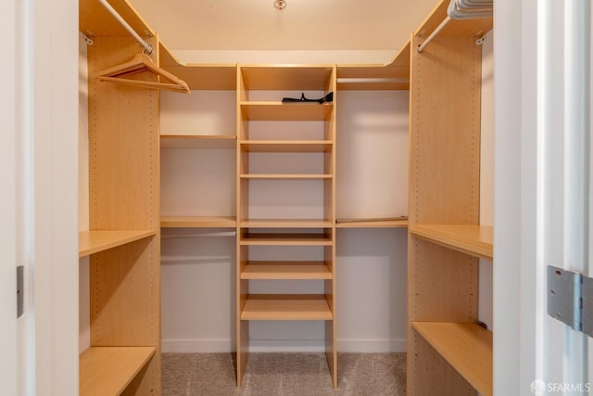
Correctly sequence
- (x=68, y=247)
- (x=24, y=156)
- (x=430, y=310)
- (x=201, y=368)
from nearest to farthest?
(x=24, y=156) → (x=68, y=247) → (x=430, y=310) → (x=201, y=368)

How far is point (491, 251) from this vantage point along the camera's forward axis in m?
0.92

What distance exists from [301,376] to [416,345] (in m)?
0.82

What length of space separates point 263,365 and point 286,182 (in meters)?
1.32

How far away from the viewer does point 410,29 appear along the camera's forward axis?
80.8 inches

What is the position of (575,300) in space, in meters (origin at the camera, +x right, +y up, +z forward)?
(0.43, -0.16, 0.47)

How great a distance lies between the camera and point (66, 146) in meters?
0.71

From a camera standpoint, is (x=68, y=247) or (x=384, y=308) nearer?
(x=68, y=247)

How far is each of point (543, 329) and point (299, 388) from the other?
1.74m

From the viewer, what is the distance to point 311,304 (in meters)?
2.10

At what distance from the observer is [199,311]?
2336mm

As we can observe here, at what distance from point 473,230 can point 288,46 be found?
1.75m

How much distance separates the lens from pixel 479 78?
1.61 m

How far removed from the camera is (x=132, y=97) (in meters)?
1.57

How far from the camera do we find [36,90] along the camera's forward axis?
0.57 metres

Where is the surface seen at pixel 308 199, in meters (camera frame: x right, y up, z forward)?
(0.09, -0.01, 2.35)

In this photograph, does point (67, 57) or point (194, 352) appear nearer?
point (67, 57)

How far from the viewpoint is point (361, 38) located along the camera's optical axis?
2150 mm

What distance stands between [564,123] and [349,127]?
192cm

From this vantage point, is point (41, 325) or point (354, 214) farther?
point (354, 214)

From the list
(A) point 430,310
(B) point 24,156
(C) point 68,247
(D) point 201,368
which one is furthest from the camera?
(D) point 201,368

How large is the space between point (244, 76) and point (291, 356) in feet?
6.62

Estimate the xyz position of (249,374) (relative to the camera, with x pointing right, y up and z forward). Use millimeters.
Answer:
(-313, -1179, 2043)
